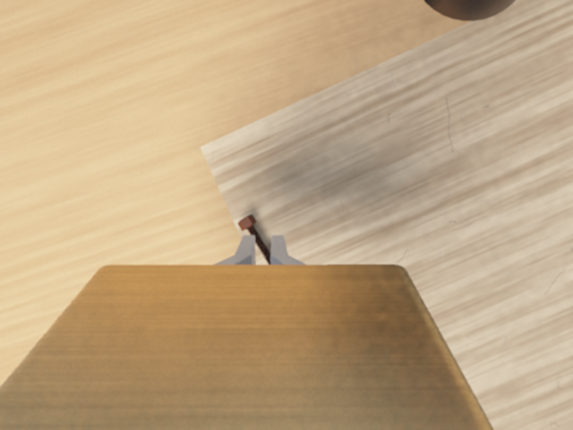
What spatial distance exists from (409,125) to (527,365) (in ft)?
0.531

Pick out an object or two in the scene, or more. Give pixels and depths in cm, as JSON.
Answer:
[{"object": "bolt", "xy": [249, 226], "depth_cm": 22.2}]

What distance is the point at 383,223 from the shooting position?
0.228 m

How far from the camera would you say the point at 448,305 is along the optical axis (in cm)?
22.7

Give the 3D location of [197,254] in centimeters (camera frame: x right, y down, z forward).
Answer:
(-5.6, 2.5, 23.3)

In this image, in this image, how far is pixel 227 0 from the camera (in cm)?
23.2

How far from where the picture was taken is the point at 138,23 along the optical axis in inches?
9.23

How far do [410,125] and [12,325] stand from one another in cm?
28.0

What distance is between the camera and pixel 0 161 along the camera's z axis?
9.37 inches

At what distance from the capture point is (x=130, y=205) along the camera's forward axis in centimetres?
23.5

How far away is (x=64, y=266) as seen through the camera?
0.236 m

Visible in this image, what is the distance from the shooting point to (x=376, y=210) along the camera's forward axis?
0.749 feet

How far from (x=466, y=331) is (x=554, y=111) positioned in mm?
143

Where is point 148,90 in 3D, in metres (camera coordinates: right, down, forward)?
(-0.087, -0.079, 0.234)

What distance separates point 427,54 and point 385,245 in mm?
120
